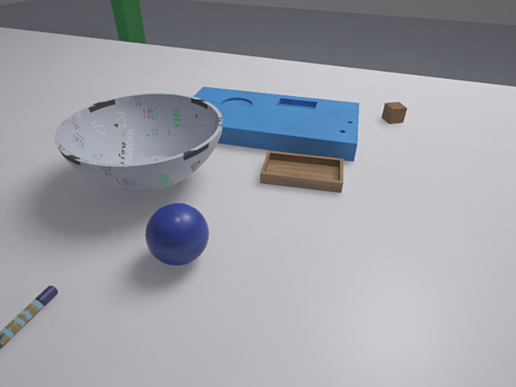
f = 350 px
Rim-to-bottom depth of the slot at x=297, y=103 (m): 0.008
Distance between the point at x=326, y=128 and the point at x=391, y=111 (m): 0.104
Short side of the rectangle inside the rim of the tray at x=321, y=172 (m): 0.036
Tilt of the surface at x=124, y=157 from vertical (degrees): 52
